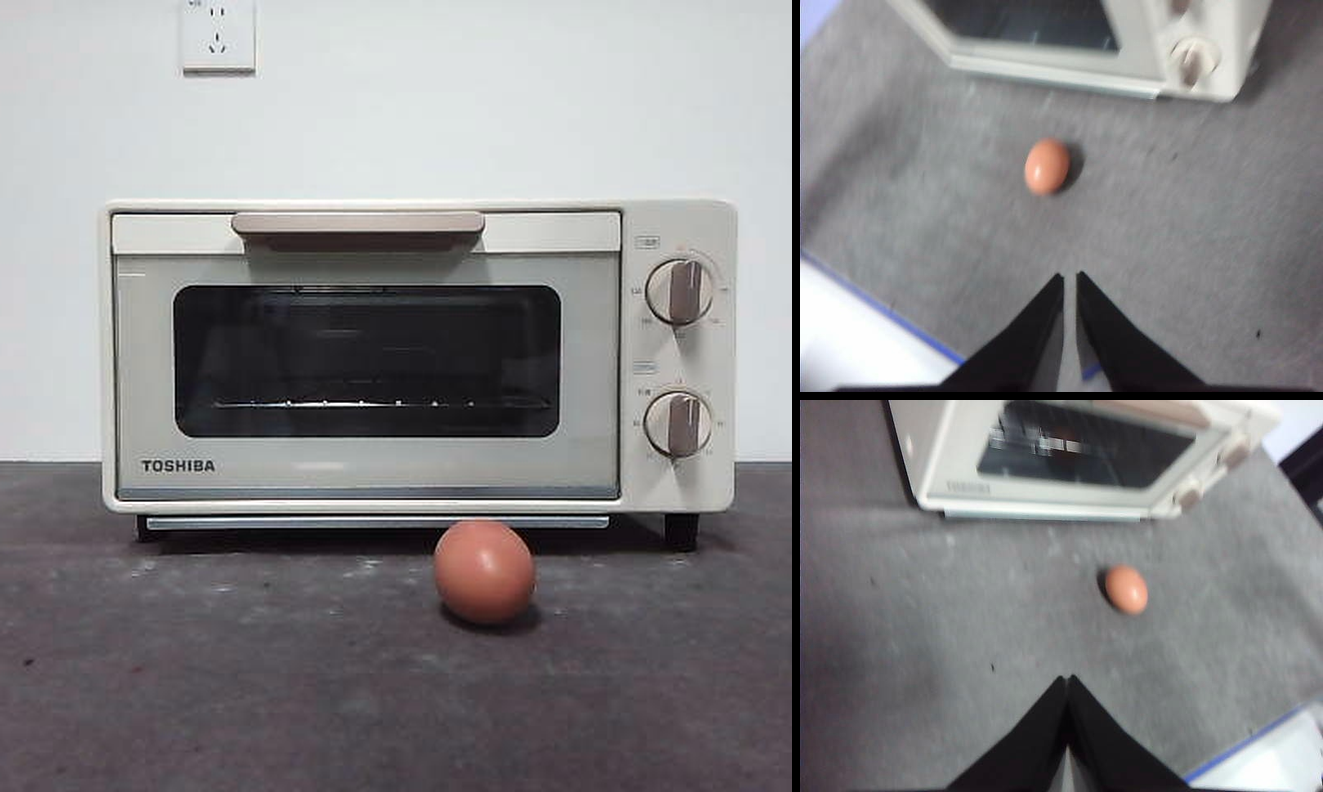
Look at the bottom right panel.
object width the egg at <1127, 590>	0.050 m
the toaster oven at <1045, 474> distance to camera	0.362 m
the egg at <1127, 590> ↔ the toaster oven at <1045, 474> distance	0.156 m
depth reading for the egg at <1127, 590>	0.423 m
